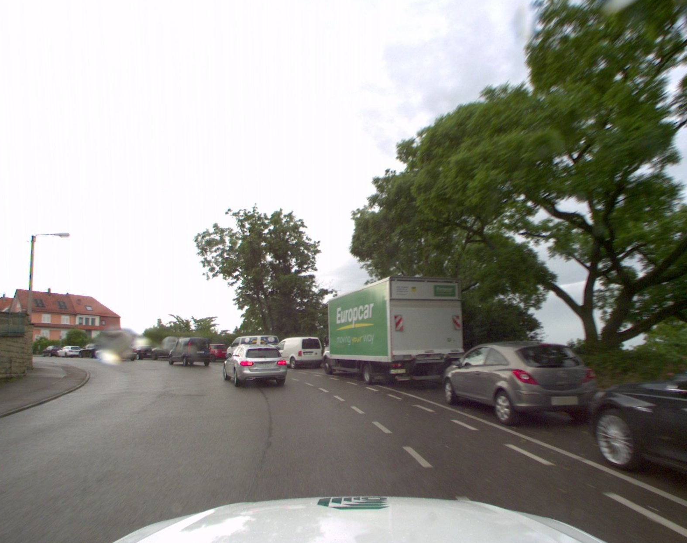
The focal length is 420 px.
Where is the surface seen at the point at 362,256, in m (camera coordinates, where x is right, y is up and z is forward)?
(0.72, 0.53, 16.96)

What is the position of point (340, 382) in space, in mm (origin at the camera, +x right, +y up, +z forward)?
(-114, -3993, 14976)

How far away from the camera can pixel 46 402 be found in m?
11.7

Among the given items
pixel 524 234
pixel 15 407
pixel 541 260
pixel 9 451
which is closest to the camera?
pixel 9 451

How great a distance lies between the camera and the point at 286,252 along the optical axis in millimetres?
33893

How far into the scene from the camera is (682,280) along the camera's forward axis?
42.5 ft

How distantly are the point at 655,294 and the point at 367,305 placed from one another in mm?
9494

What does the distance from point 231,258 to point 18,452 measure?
3232 centimetres

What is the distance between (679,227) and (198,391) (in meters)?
16.3

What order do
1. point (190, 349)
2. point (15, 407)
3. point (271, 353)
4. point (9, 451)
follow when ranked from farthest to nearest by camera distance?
point (190, 349) > point (271, 353) > point (15, 407) > point (9, 451)

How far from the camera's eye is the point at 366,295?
47.3 ft

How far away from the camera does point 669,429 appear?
12.9 feet

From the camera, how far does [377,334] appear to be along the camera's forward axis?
13485 mm

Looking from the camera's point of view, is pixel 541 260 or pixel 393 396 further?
pixel 541 260

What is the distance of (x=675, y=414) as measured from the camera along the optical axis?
391 centimetres

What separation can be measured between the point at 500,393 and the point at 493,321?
932cm

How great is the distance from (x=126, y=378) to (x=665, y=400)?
20134mm

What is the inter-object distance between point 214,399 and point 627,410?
9.81 m

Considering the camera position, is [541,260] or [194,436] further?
[541,260]

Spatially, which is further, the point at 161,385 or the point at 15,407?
the point at 161,385

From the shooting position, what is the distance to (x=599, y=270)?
14.9 metres

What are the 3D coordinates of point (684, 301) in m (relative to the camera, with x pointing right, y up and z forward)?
(10.18, -0.91, 12.60)

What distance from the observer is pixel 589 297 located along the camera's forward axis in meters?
15.0
